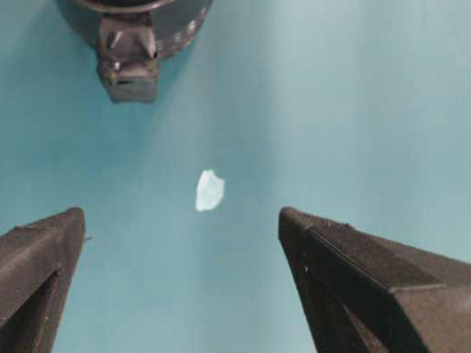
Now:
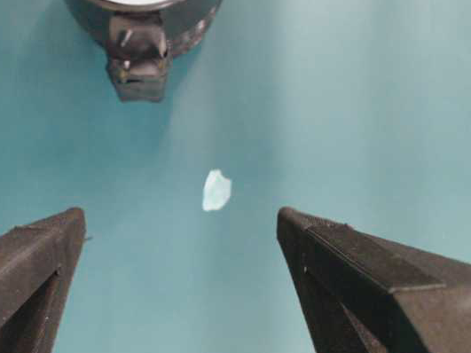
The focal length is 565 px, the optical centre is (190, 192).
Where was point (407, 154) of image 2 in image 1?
[400, 153]
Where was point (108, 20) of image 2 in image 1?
[98, 22]
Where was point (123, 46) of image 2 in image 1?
[113, 48]
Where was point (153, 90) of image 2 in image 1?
[145, 91]
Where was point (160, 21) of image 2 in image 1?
[149, 22]
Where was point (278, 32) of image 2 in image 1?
[270, 31]
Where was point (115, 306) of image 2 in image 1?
[109, 306]
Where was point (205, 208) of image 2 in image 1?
[198, 208]
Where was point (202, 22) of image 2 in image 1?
[193, 22]
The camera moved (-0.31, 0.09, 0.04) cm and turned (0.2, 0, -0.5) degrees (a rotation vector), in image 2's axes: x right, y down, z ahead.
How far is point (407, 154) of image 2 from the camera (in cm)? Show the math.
Same point in image 1: (400, 153)
Lens distortion: small
Without the rotation = (400, 153) rotated by (-0.2, 0, 0.5) degrees = (400, 157)
Shift in x = 400 - 407 = -7 px, too small to triangulate
Depth: about 25.2 cm
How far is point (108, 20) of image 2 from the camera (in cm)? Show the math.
Same point in image 1: (98, 22)
Lens distortion: small
Without the rotation = (98, 22) rotated by (-0.2, 0, 0.5) degrees = (100, 23)
Shift in x = 100 - 108 = -8 px, too small to triangulate
Depth: about 20.5 cm
